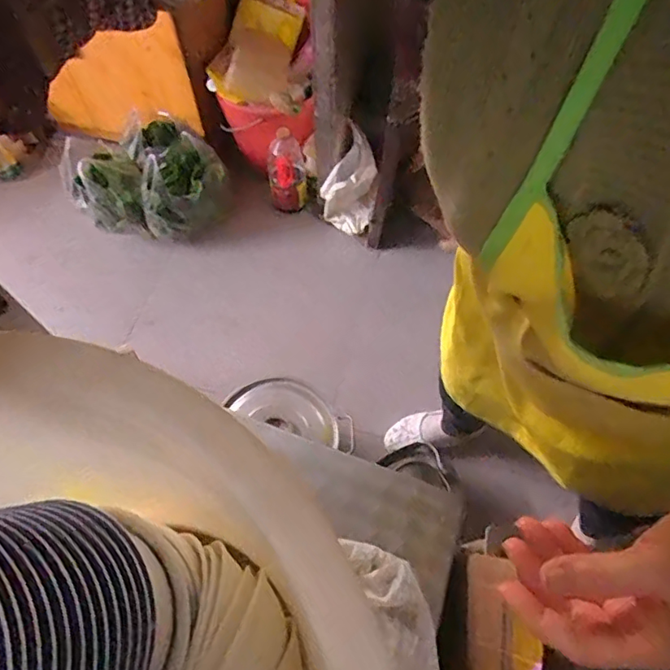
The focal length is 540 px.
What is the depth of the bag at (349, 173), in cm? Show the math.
Edges: (365, 136), (324, 221)
True size ≈ 26.1 cm
Size in pixels = sqrt((365 - 324)^2 + (221 - 136)^2) = 94 px
Distance from the camera = focal length * true size / size in pixels = 540 * 26.1 / 94 = 149.9 cm
